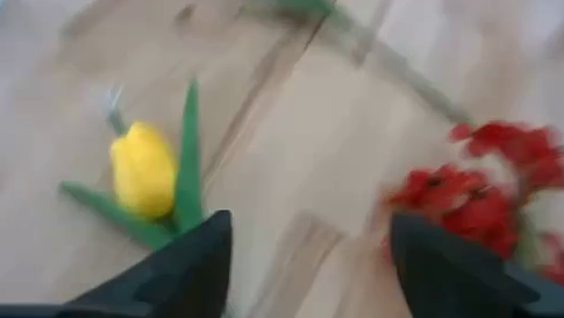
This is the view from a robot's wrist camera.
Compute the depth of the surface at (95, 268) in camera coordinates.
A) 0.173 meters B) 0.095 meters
A
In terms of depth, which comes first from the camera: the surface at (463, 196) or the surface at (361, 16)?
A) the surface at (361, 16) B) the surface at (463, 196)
B
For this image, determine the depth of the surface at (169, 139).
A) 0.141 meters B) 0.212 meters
B
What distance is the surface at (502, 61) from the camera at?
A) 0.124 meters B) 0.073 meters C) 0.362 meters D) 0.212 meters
C
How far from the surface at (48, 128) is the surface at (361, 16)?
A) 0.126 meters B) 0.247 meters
B
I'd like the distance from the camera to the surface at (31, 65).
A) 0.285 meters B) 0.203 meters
B
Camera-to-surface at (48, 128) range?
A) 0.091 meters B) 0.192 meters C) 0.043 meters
B
